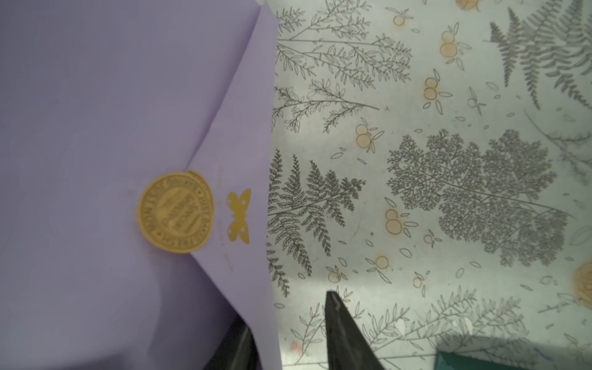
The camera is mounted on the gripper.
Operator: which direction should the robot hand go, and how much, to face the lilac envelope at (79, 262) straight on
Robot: The in-plane displacement between the gripper axis and the lilac envelope at (79, 262) amounts to 5.4cm to the left and 4.8cm up.
